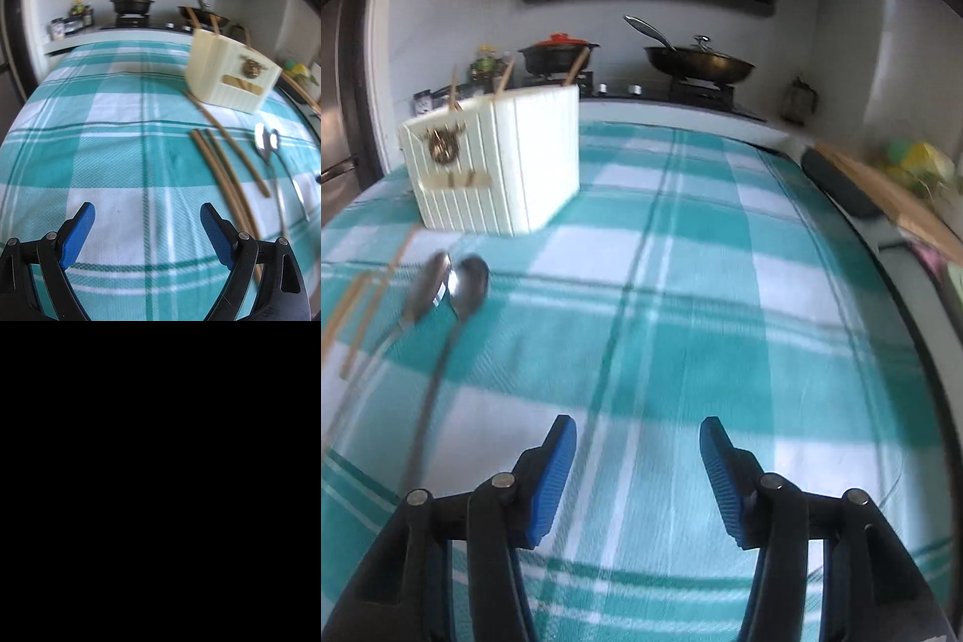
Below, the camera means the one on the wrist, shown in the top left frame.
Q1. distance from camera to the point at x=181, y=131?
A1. 20.6 centimeters

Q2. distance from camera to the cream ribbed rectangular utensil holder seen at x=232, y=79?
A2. 21.2 centimeters

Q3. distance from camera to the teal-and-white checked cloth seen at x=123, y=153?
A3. 17.1 centimeters

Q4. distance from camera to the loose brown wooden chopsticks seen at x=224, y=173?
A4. 17.6 centimeters

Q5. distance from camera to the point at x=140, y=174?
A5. 16.0 centimeters

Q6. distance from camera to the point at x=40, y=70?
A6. 41.4 centimeters

